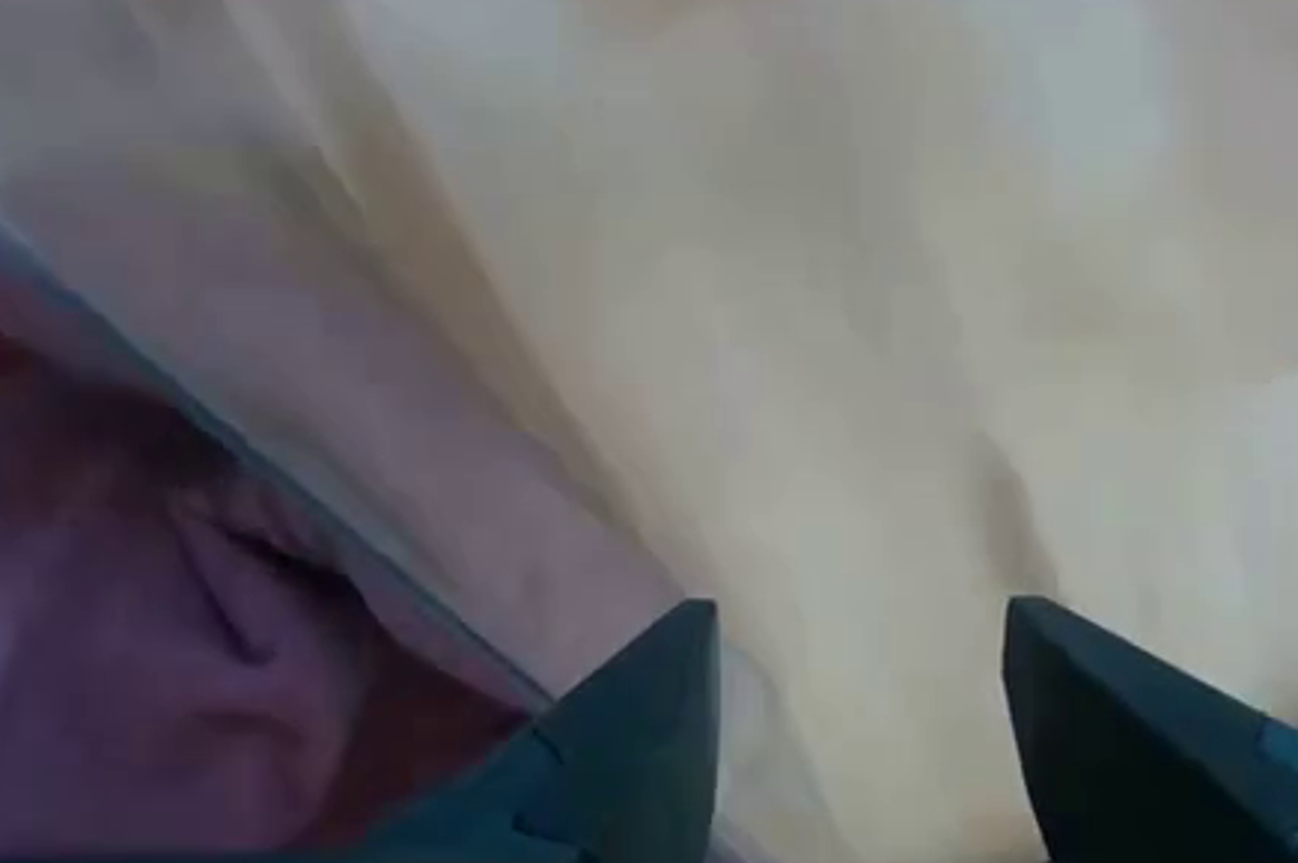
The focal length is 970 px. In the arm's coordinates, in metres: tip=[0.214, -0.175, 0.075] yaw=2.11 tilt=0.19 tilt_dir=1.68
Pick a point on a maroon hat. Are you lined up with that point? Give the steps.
Maroon hat: at (114, 641)
Spot straight below the gripper: (774, 410)
Offset right in the picture ≈ -0.113 m
Offset up in the picture ≈ -0.028 m
Picture right, in the arm's axes = (cos(yaw), sin(yaw)) = (cos(2.11), sin(2.11)) = (-0.513, 0.858)
Picture up, in the arm's axes = (-sin(yaw), cos(yaw)) = (-0.858, -0.513)
Move = offset right × picture right + offset up × picture up = -0.113 × (-0.513, 0.858) + (-0.028) × (-0.858, -0.513) = (0.082, -0.083) m
Target = tip + move = (0.214, -0.175) + (0.082, -0.083) = (0.296, -0.258) m
Length of the move = √(0.082² + (-0.083)²) = 0.117 m
Lined up (within 0.02 m)? 0.117 ≥ 0.02, so no
